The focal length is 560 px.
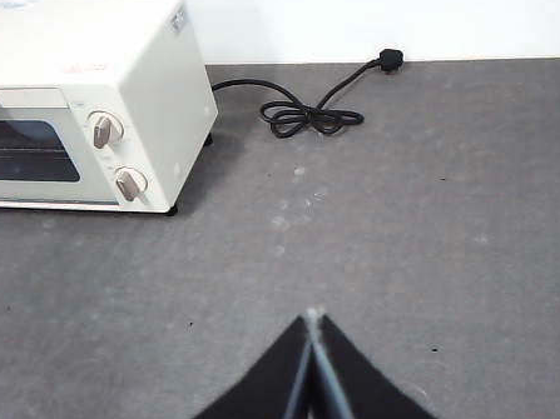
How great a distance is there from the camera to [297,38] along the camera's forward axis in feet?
2.959

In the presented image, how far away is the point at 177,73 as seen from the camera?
2.238ft

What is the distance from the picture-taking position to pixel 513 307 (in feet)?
1.770

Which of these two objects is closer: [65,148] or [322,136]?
[65,148]

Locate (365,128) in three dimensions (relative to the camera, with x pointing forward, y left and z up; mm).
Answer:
(782, -119, 114)

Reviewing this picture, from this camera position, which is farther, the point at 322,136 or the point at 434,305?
the point at 322,136

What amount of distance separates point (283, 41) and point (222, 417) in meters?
0.881

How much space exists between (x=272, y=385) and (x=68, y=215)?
69.6cm

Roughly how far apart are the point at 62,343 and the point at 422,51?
65.3 centimetres

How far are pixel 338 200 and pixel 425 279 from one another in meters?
0.156

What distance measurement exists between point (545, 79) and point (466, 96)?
0.390 ft

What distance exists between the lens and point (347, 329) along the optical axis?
55.3cm

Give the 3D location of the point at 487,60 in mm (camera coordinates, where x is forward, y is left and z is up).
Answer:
(859, -320, 230)

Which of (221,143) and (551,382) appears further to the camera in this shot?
(221,143)

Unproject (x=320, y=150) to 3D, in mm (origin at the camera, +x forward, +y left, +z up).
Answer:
(761, -54, 80)

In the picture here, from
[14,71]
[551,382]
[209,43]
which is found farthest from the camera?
[209,43]

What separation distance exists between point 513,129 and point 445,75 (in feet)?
0.529

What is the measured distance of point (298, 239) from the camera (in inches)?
25.58

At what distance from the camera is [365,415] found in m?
0.083

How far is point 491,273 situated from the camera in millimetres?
573

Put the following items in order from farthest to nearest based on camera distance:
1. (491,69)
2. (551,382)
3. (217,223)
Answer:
(491,69)
(217,223)
(551,382)

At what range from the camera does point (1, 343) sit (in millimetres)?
605

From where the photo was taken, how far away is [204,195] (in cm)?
72.7
